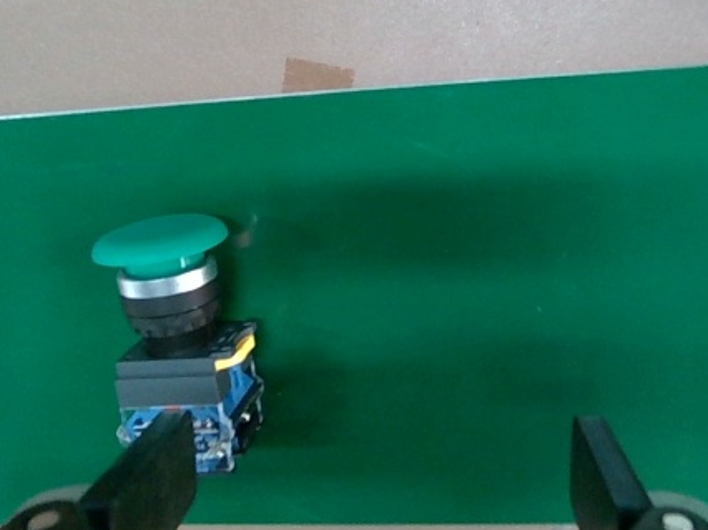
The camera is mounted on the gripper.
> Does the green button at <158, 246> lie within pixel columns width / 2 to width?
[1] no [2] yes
[1]
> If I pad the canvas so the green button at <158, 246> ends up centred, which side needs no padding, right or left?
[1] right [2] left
[1]
